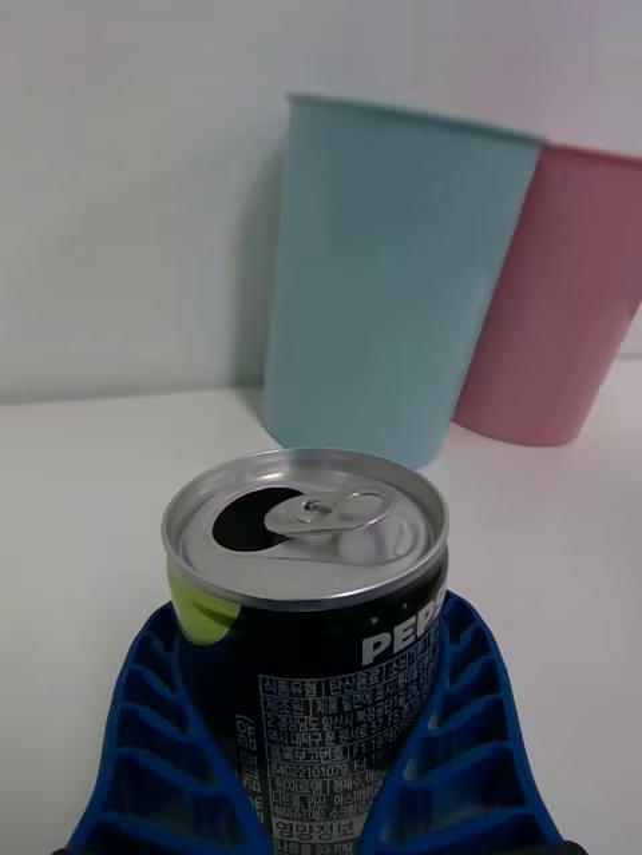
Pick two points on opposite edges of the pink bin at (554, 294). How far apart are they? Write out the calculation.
True size ≈ 22.3 cm
Edge pixels: (519, 444), (614, 156)
Size in the image = √((614 − 519)² + (444 − 156)²) = 303 px
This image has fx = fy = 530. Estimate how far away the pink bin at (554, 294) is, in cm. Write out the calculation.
Distance = focal length × true size / size in the image = 530 × 22.3 / 303 = 39.0 cm
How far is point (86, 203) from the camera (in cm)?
34.9
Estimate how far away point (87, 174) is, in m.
0.341
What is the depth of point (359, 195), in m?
0.292
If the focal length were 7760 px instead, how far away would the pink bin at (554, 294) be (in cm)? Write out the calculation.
Distance = focal length × true size / size in the image = 7760 × 22.3 / 303 = 571.1 cm
